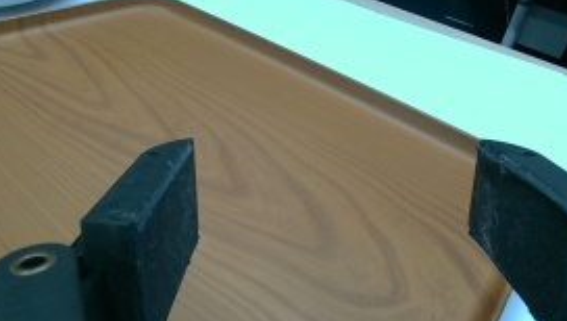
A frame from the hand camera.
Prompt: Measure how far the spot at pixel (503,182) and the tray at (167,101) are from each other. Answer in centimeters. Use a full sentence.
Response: The segment joining the spot at pixel (503,182) and the tray at (167,101) has a length of 24.4 cm.

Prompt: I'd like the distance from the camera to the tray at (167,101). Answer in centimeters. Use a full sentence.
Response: The z-distance from the camera to the tray at (167,101) is 29.7 cm.

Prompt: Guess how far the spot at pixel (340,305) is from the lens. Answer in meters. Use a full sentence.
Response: Seen from the camera, the spot at pixel (340,305) lies at a depth of 0.192 m.

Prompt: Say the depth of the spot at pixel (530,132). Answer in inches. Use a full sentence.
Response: Along the camera's viewing axis, the spot at pixel (530,132) is 12.9 in out.

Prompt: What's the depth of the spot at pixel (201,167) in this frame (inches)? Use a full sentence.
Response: The distance from the camera to the spot at pixel (201,167) is 9.8 in.

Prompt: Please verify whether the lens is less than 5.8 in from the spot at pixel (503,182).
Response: yes

